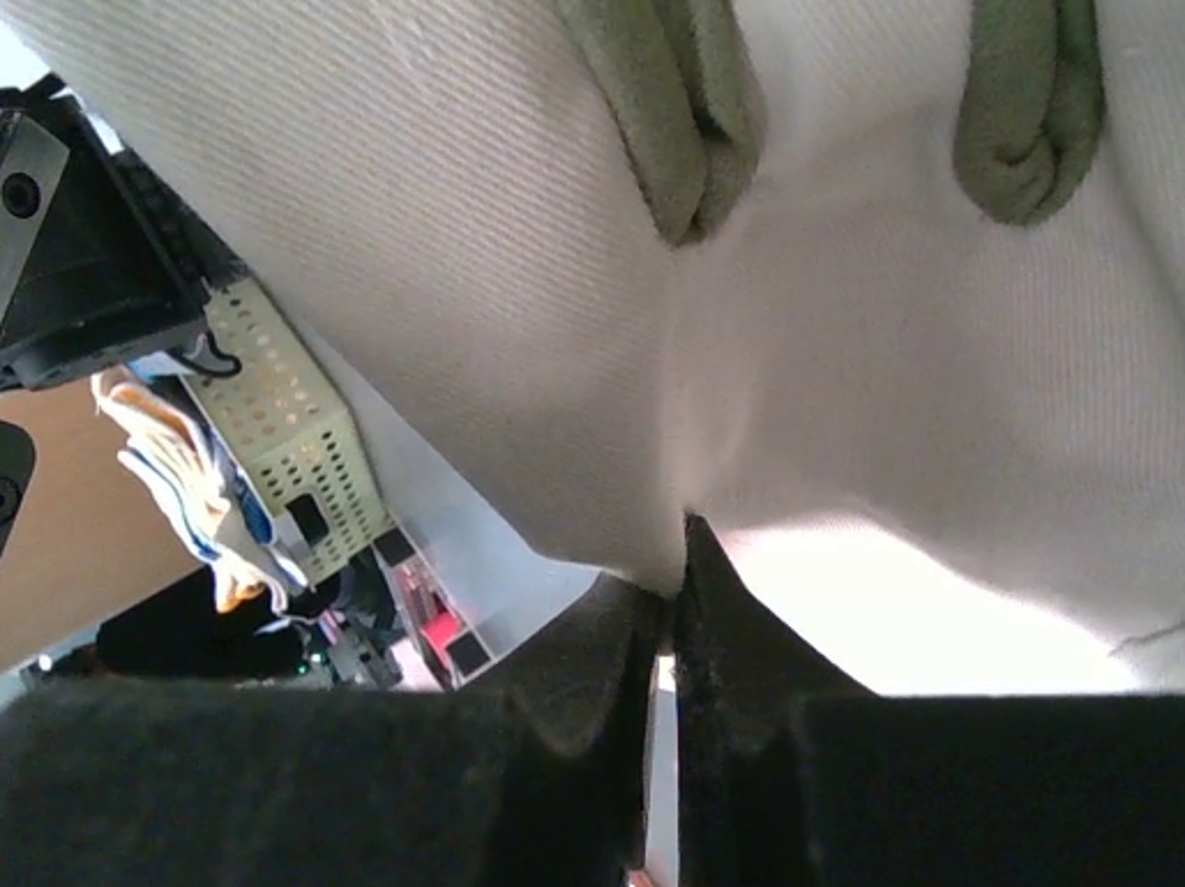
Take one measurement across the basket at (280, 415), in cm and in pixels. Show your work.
True size ~ 8.3 cm
Edge pixels: (232, 460), (337, 392)
Size in the image = sqrt((337 - 232)**2 + (460 - 392)**2) = 125 px
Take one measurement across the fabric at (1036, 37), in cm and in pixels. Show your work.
True size ~ 1.1 cm
Edge pixels: (972, 35), (1097, 39)
Size in the image = sqrt((1097 - 972)**2 + (39 - 35)**2) = 125 px
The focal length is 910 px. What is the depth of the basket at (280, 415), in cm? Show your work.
Distance = focal length * true size / size in the image = 910 * 8.3 / 125 = 60.4 cm
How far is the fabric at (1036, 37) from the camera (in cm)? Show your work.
Distance = focal length * true size / size in the image = 910 * 1.1 / 125 = 8.0 cm
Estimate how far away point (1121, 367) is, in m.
0.10
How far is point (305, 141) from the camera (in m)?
0.07
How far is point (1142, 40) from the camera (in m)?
0.07
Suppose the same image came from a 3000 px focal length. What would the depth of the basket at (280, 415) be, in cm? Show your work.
Distance = focal length * true size / size in the image = 3000 * 8.3 / 125 = 199.2 cm
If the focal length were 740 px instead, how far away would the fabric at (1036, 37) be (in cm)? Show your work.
Distance = focal length * true size / size in the image = 740 * 1.1 / 125 = 6.5 cm
